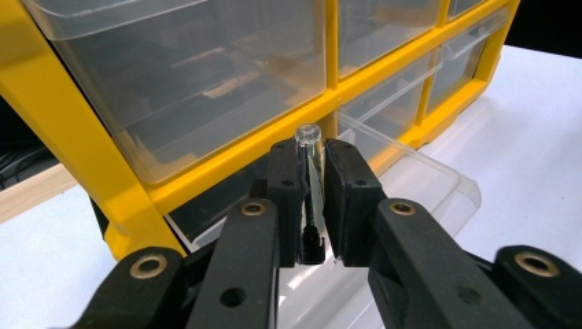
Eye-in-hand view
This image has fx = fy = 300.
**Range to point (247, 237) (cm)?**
approximately 6.5cm

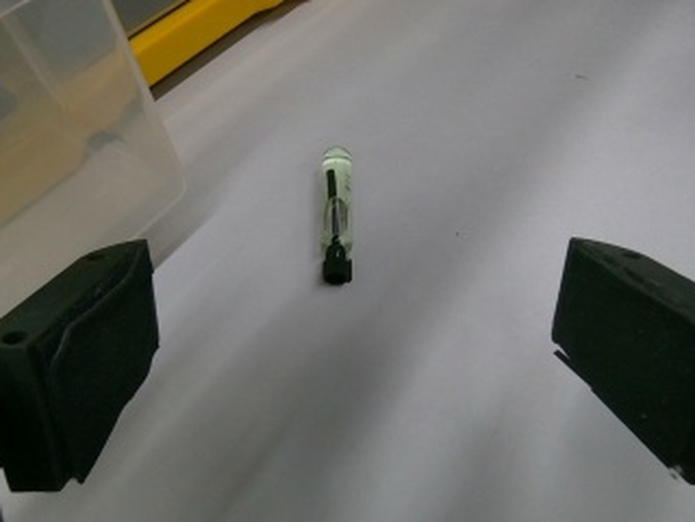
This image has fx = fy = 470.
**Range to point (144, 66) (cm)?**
approximately 18.0cm

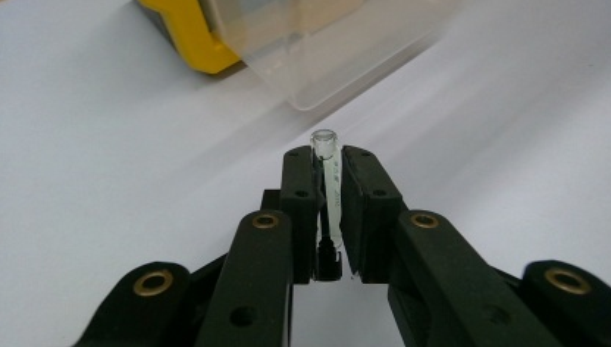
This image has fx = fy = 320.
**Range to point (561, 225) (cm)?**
approximately 13.3cm

